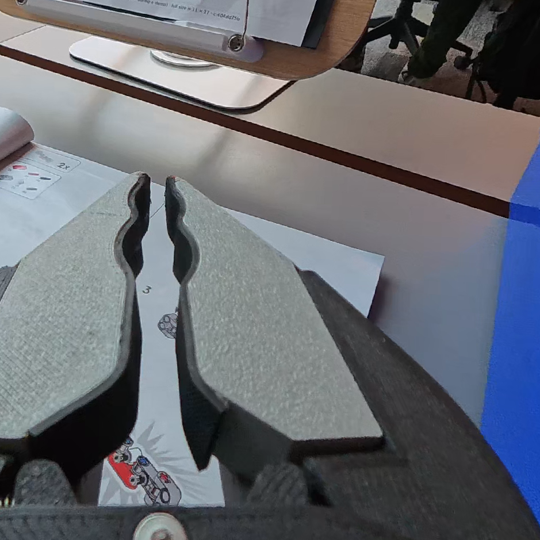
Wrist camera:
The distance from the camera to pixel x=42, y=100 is 14.2 inches.
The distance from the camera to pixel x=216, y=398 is 2.8 inches.
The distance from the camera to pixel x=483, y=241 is 12.6 inches.
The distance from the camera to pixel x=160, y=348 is 8.5 inches.
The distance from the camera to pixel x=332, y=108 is 16.7 inches.
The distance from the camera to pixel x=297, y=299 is 3.7 inches.
